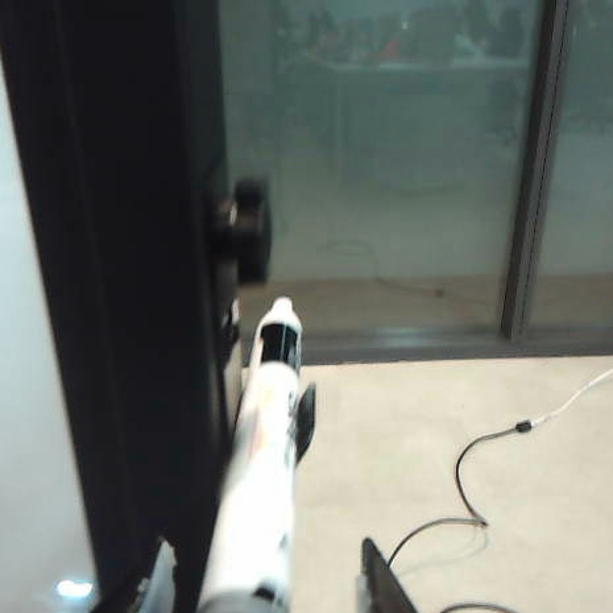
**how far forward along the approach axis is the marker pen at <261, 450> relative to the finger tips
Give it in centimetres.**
3.2 centimetres in the pointing direction.

